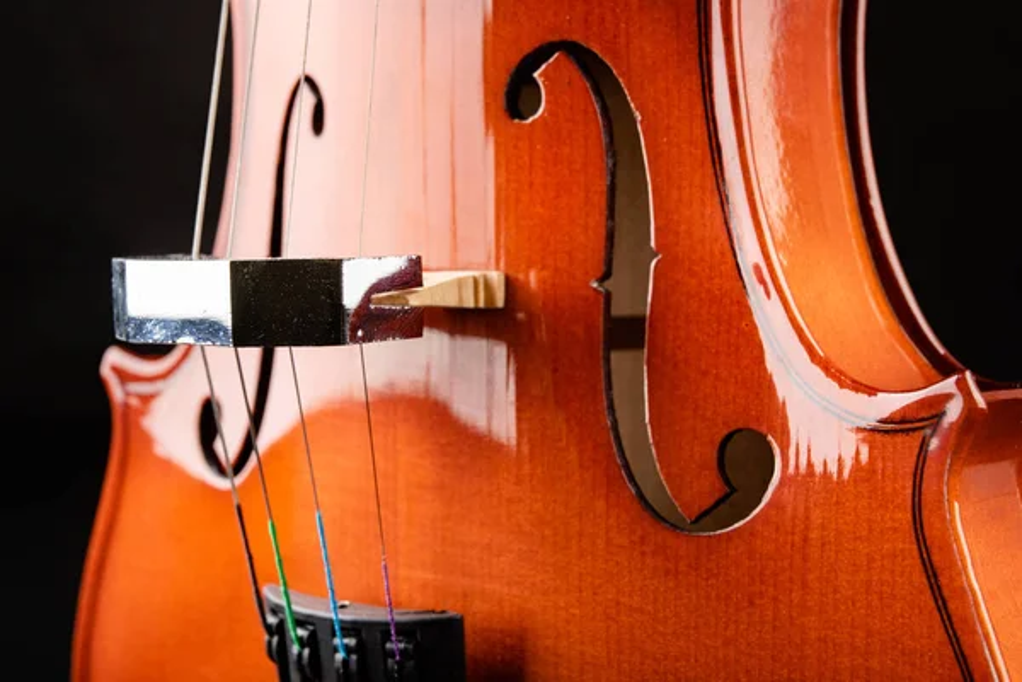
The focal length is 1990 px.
longest dimension the f-hole near (x=634, y=304)
Measure in inches.
Answer: At full length, the f-hole near (x=634, y=304) measures close to 2.8 inches.
